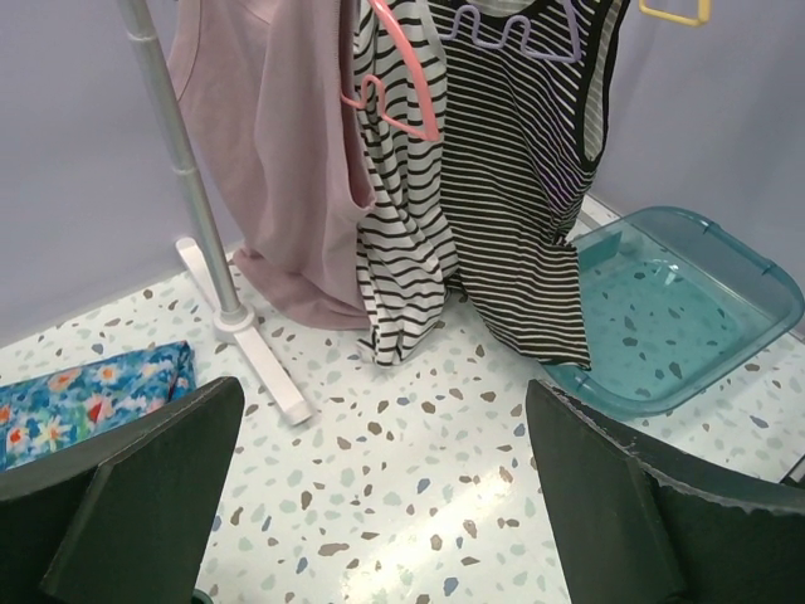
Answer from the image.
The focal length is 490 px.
* **side shift to align with the bold-striped garment near (526, 118):** 13.0 cm right.
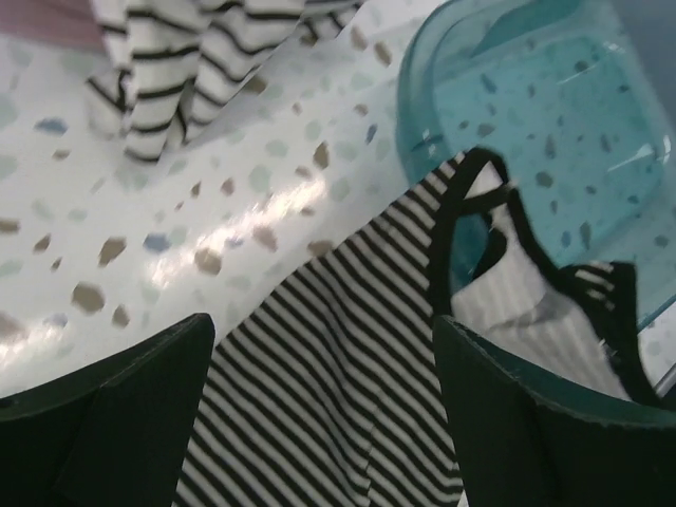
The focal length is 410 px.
* **side shift to align with the translucent teal bin near (533, 79):** 18.9 cm right.
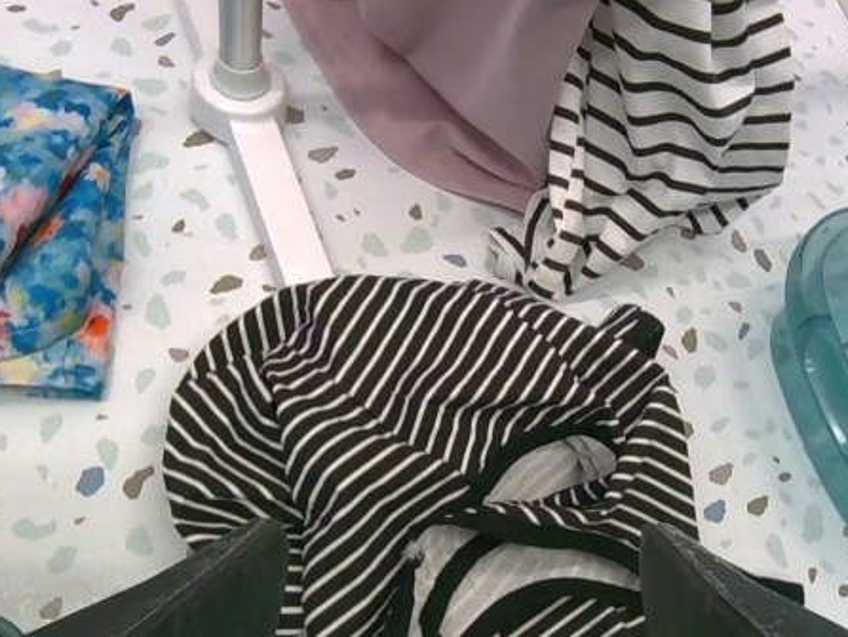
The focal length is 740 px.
* **side shift to align with the blue floral cloth near (2, 160):** 24.2 cm left.
